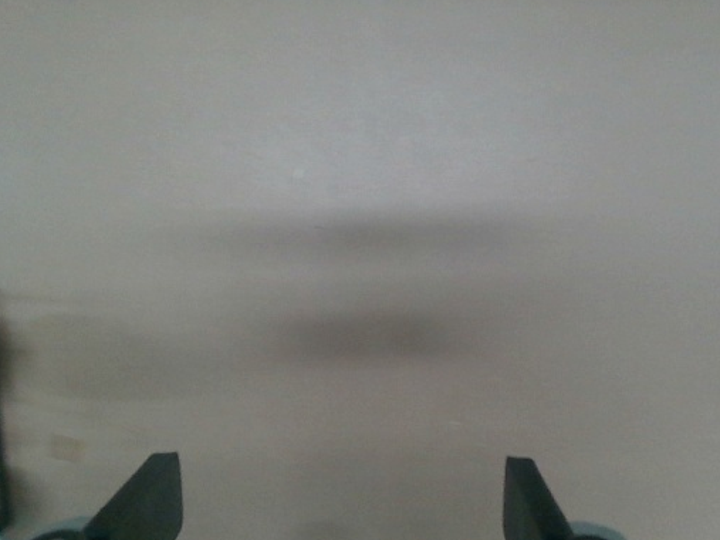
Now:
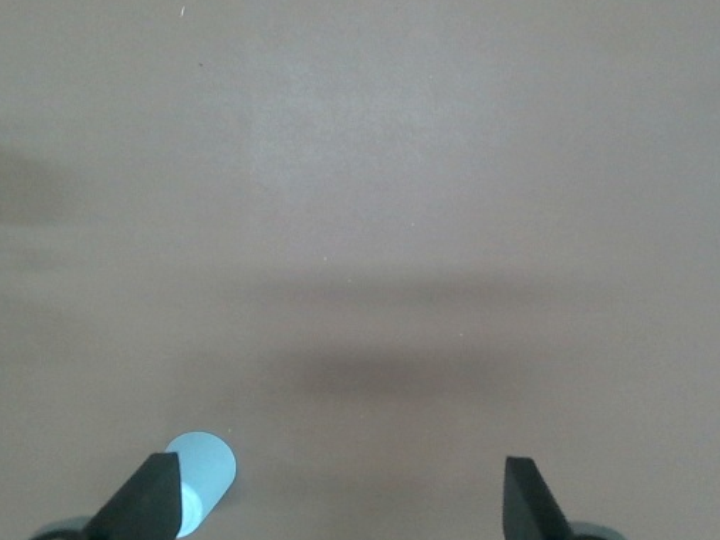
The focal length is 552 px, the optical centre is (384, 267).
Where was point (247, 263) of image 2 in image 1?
[371, 430]
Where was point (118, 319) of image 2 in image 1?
[232, 492]
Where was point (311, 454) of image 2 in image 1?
out of view
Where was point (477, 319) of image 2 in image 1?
[615, 476]
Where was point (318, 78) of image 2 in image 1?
[447, 236]
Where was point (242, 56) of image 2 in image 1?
[364, 215]
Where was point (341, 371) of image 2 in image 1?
[471, 535]
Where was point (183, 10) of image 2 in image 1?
[300, 169]
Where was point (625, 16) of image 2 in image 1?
out of view
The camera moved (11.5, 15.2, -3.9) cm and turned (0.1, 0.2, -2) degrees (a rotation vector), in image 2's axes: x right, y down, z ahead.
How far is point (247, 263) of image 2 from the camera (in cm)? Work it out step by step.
In image 1: (371, 430)
Lens distortion: small
Without the rotation = (371, 430) rotated by (-0.1, -0.2, 2) degrees = (363, 430)
Shift in y = 430 - 263 = 167 px
Pixels from centre = 430 - 267 = 163 px
Depth = (focal length * move down - pixels from centre * move ahead) / shift = (552 * 15.2 - 163 * (-3.9)) / 167 = (8390.4 - (-635.7)) / 167 = 9026.1 / 167 = 54.0 cm
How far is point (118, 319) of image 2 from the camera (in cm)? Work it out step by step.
In image 1: (232, 492)
Lens distortion: small
Without the rotation = (232, 492) rotated by (-0.1, -0.2, 2) degrees = (222, 488)
Shift in y = 488 - 319 = 169 px
Pixels from centre = 488 - 267 = 221 px
Depth = (focal length * move down - pixels from centre * move ahead) / shift = (552 * 15.2 - 221 * (-3.9)) / 169 = (8390.4 - (-861.9)) / 169 = 9252.3 / 169 = 54.7 cm
